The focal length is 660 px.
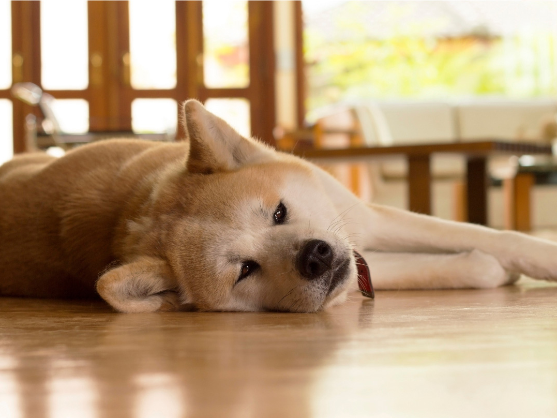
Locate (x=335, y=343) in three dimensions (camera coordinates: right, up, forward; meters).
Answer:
(0.11, -0.25, 1.24)

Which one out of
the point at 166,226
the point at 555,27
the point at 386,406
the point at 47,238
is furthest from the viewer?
the point at 555,27

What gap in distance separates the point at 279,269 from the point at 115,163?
838mm

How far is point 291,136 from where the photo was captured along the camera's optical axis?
353 inches

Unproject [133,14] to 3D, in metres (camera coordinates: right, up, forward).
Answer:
(-2.28, 3.04, 10.38)

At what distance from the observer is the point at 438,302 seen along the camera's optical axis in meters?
1.80

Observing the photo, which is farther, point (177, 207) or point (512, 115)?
point (512, 115)

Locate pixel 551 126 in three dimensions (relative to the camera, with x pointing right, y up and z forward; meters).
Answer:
(3.17, 0.96, 7.66)

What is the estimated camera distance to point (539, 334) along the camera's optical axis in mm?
1248

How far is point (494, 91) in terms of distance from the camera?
12214 millimetres

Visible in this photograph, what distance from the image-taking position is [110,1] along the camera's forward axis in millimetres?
10248

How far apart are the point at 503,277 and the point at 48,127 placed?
7341mm

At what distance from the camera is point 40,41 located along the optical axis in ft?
33.6

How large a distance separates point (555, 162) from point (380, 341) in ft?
23.2

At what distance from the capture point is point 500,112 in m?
9.17

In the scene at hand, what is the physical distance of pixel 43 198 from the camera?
6.89 feet

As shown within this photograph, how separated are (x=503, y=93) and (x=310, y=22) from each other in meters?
3.86

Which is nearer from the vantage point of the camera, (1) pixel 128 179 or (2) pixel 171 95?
(1) pixel 128 179

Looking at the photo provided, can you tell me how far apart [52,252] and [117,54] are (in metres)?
8.90

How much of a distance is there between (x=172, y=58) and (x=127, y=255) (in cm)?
913

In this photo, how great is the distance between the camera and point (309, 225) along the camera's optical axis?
68.0 inches

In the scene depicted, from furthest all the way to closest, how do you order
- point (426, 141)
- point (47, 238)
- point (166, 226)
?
point (426, 141), point (47, 238), point (166, 226)
